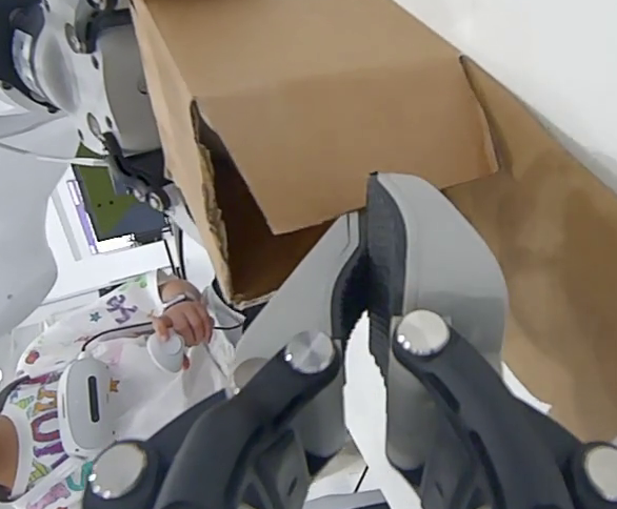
Determine the additional camera distance of the spot at (518, 72) over the spot at (337, 401). In inches, please.
Answer: about 1.2 inches
Can you see whether the spot at (113, 137) or the spot at (474, 42) is farther from the camera?
Answer: the spot at (113, 137)
Estimate how far from the lens the spot at (245, 450) is. In inches, please.
Answer: about 3.1 inches
The spot at (279, 51) vs the spot at (117, 477): is the first one farther from the camera? (yes/no)
Answer: yes
